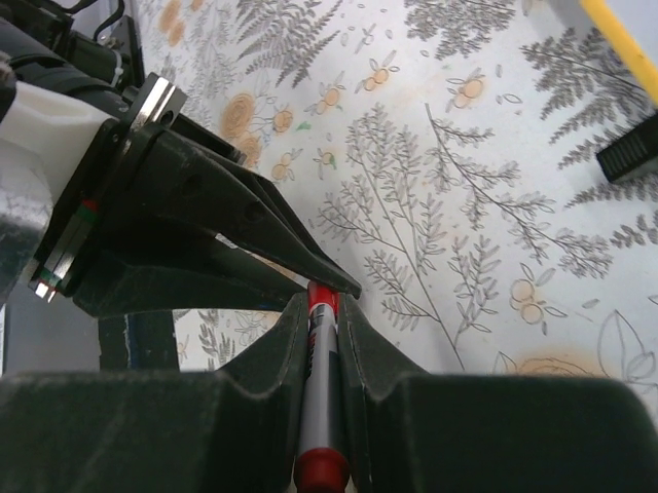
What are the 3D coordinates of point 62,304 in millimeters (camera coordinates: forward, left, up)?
(471, 315, -63)

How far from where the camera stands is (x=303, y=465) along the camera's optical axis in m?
0.075

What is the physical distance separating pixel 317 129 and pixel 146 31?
34.2cm

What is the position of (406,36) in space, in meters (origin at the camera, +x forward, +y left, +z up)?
(0.237, -0.046, 0.127)

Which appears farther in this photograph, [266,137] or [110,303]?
[266,137]

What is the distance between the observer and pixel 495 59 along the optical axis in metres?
0.200

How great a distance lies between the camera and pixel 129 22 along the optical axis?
49.7cm

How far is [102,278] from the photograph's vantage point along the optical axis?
122mm

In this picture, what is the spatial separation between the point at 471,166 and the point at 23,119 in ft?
0.577

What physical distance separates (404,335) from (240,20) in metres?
0.309

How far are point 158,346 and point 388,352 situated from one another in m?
0.291

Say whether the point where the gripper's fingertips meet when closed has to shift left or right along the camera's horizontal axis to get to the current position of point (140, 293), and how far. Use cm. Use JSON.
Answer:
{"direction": "left", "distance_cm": 6.1}

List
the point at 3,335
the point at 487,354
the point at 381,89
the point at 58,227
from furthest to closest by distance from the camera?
the point at 3,335
the point at 381,89
the point at 487,354
the point at 58,227

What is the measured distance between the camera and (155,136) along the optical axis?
4.63 inches

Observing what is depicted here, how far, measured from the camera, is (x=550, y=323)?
164 millimetres

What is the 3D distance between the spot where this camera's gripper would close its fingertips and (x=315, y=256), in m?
0.038

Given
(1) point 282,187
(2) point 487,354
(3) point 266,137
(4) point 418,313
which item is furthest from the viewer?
(3) point 266,137

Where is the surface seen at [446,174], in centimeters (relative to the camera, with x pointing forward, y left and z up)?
(20.5, -6.0, 3.9)

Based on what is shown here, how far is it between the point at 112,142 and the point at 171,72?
0.342m

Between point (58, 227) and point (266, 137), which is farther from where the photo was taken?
point (266, 137)

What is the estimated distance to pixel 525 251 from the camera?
175mm

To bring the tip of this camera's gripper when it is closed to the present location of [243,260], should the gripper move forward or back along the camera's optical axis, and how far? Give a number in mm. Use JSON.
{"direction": "forward", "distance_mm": 38}

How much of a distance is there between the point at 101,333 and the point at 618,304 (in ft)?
1.373

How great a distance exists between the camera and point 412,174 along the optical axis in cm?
21.6

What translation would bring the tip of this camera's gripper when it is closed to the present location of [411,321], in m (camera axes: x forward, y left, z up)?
(0.051, -0.042, -0.016)

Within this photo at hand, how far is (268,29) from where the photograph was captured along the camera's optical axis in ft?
1.057

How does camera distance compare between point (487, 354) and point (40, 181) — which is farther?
point (487, 354)
